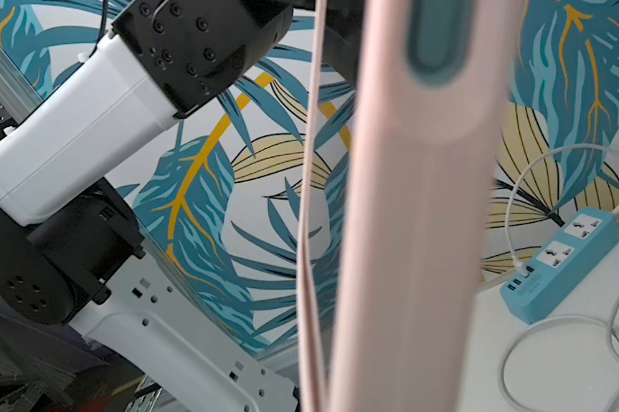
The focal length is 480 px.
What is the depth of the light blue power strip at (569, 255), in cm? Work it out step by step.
Physical span ≈ 16.5 cm
Endpoints: (512, 313), (611, 214)
Apparent span = √((611 - 512)² + (313 - 214)²) = 140 px
Depth = focal length · physical span / apparent span = 480 · 16.5 / 140 = 56.6 cm
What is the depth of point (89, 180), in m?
0.317
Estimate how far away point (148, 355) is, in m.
0.388
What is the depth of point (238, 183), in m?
0.707
